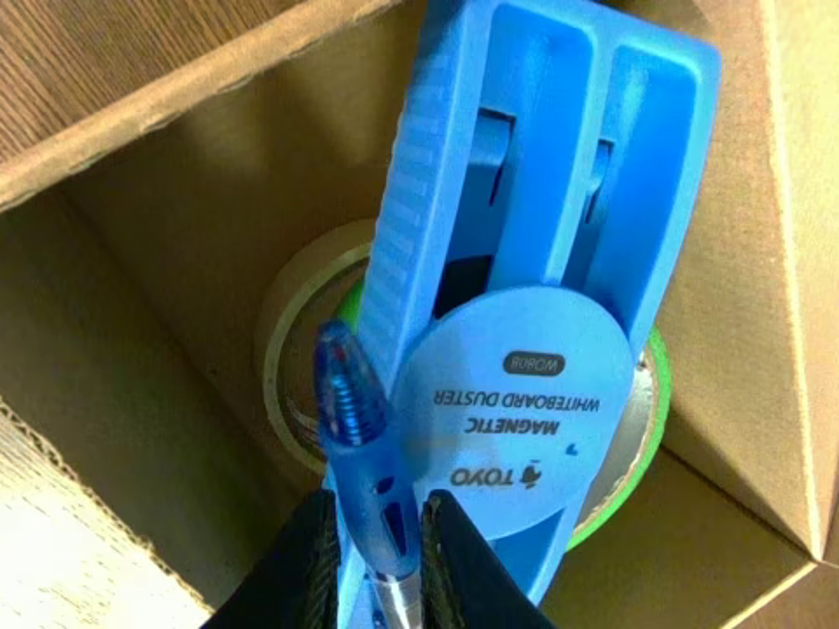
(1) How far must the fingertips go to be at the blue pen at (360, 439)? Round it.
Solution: Something like 2 centimetres.
